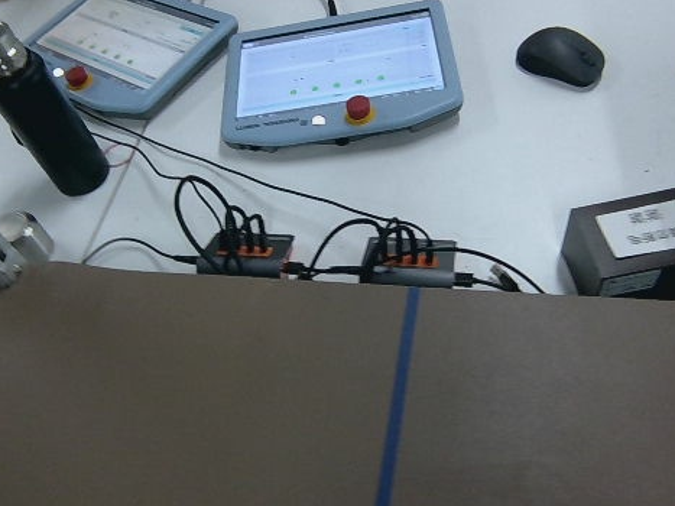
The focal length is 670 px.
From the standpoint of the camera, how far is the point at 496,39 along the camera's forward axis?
0.78 meters

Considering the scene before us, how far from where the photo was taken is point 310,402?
46.7 cm

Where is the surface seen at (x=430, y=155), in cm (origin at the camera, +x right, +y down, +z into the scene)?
(9.6, -10.1, 69.0)

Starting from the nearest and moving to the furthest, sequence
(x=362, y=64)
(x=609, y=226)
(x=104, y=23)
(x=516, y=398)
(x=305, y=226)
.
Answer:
(x=516, y=398) → (x=609, y=226) → (x=305, y=226) → (x=362, y=64) → (x=104, y=23)

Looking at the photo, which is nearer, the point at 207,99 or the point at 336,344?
the point at 336,344

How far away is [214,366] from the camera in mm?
473

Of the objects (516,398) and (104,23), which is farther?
(104,23)

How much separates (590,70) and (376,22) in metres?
0.25

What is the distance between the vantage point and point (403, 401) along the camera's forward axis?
47.4cm

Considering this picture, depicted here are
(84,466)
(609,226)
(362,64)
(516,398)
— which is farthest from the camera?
(362,64)

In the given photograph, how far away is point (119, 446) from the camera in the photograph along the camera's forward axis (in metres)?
0.44

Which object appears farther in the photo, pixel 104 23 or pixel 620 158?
pixel 104 23

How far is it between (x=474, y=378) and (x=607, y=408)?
9.6 centimetres

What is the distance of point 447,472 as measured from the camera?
45.3 cm

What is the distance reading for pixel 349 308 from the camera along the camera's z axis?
0.51 meters

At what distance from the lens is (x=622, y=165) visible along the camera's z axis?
656mm

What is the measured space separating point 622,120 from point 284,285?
1.367 ft

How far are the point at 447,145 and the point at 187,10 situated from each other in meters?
0.40

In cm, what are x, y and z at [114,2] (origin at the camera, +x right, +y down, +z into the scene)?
(-30.1, -34.0, 88.5)

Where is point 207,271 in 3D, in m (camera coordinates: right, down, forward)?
(-0.105, 0.015, 0.538)

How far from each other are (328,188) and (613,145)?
0.29 metres

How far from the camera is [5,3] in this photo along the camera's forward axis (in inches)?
36.81

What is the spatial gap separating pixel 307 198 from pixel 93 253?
22.3 cm
